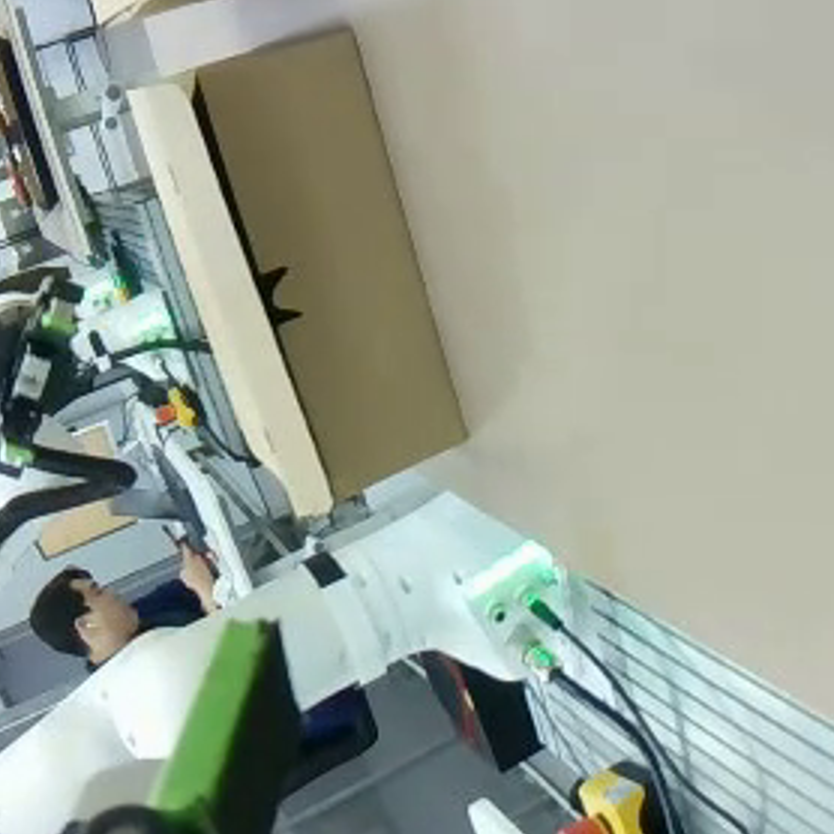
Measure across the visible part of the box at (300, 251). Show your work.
True size: about 24.0 cm
Edges: (237, 60), (377, 481)
Size in pixels = sqrt((377 - 237)^2 + (481 - 60)^2) = 444 px
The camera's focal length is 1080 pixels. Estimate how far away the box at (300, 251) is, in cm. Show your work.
Depth = focal length * true size / size in pixels = 1080 * 24.0 / 444 = 58.4 cm
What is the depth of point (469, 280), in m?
0.526
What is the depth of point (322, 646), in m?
0.831
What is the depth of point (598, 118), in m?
0.382
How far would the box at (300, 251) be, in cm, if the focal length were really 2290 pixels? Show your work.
Depth = focal length * true size / size in pixels = 2290 * 24.0 / 444 = 123.8 cm
